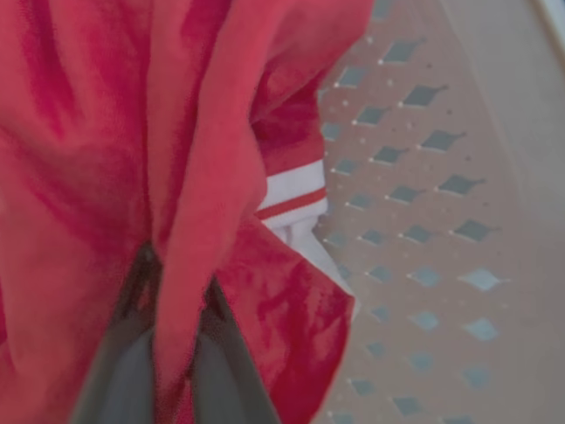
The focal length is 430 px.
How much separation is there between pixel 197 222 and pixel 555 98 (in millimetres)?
76

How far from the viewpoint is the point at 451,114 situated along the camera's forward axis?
112 millimetres

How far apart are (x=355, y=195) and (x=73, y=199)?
0.280 feet

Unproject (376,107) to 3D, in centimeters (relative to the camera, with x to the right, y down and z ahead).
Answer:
(2.4, -2.8, 12.4)

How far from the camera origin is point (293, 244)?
0.145 meters

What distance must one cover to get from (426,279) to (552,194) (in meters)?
0.039

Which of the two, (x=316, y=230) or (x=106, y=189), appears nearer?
(x=106, y=189)

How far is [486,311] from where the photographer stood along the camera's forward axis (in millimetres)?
119

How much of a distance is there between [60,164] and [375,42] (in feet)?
0.271

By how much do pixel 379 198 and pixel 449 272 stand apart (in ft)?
0.089

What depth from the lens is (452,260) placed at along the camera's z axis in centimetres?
12.5

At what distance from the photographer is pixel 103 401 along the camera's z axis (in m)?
0.056

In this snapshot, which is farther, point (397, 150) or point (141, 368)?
point (397, 150)

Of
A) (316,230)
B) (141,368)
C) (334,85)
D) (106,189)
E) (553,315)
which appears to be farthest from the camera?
(316,230)

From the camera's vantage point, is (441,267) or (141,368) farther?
(441,267)

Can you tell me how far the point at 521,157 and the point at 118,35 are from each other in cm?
9.1

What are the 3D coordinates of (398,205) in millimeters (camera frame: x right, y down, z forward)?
(32, -2, 131)

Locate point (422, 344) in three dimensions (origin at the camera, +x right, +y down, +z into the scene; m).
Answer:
(0.038, 0.037, 0.129)

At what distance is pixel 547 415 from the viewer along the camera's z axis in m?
0.103

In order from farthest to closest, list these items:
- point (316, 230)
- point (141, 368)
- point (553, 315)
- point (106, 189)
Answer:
point (316, 230), point (553, 315), point (106, 189), point (141, 368)

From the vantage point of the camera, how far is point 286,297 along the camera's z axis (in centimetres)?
12.3

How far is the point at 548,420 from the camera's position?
0.338 feet

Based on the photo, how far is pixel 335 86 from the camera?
12.9 cm
